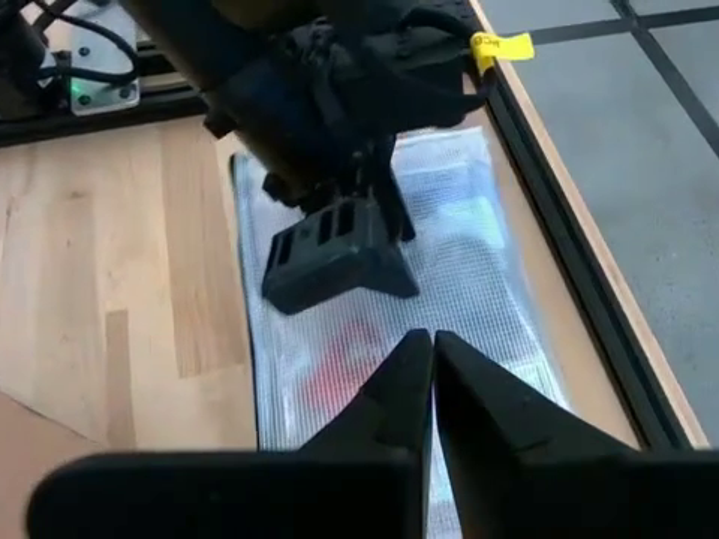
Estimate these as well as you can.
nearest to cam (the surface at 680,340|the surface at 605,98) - The surface at 680,340.
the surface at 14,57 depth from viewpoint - 35.1 cm.
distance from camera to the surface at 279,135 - 22.6 cm.
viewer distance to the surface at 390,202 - 31.3 cm.
